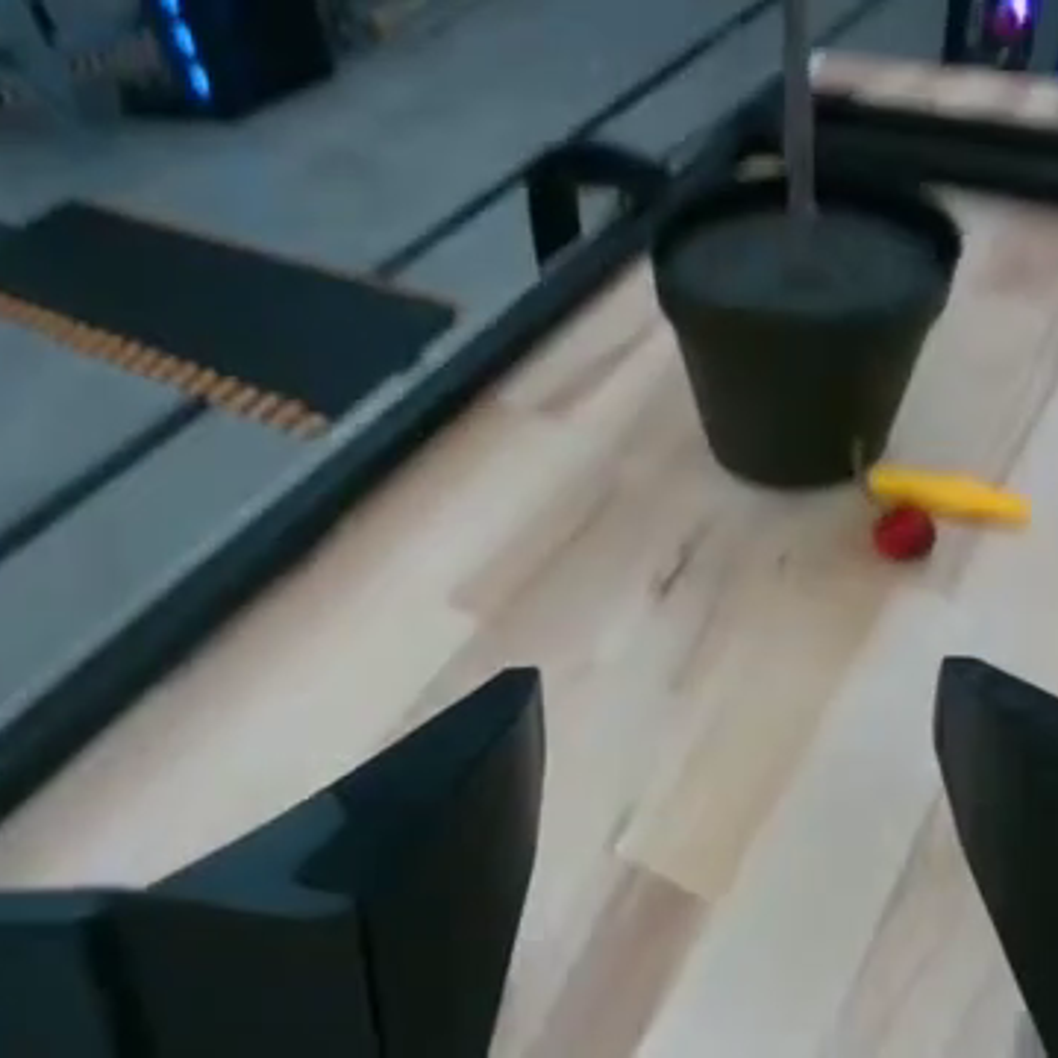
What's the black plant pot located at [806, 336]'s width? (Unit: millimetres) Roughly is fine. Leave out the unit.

95

